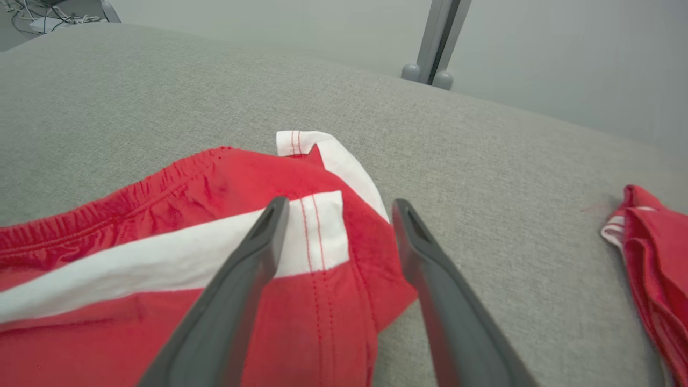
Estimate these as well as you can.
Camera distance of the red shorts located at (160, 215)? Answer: approx. 136 mm
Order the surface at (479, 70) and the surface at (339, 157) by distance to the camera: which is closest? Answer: the surface at (339, 157)
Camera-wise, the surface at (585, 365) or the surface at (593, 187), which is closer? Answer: the surface at (585, 365)
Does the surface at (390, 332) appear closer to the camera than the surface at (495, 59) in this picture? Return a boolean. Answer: true
